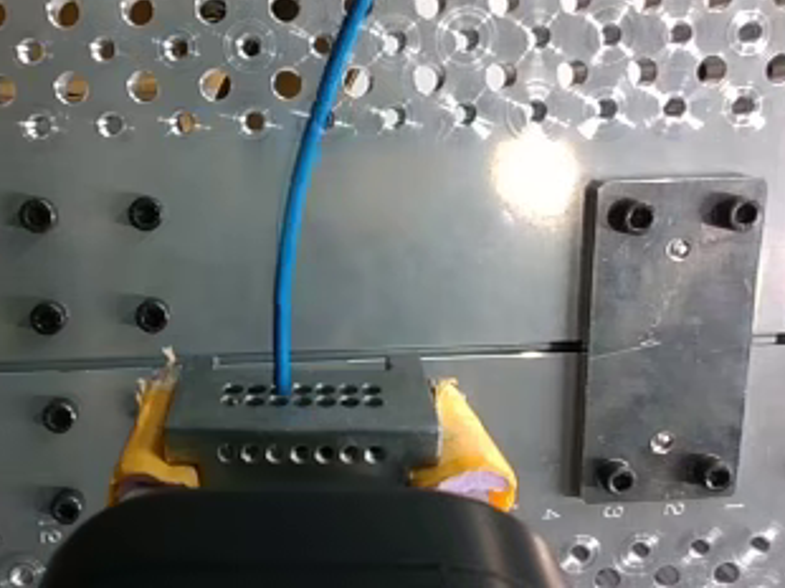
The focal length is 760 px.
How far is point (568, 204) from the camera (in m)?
0.225
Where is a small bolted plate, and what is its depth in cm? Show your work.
Position in the image: (672, 259)
Opposite edges: (665, 497), (675, 178)
Apparent span = √((675 − 665)² + (497 − 178)²) = 319 px
Physical span ≈ 10.0 cm
Distance from the camera = focal length × physical span ÷ apparent span = 760 × 10.0 ÷ 319 = 23.8 cm
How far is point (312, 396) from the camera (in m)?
0.120
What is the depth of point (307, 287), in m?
0.228
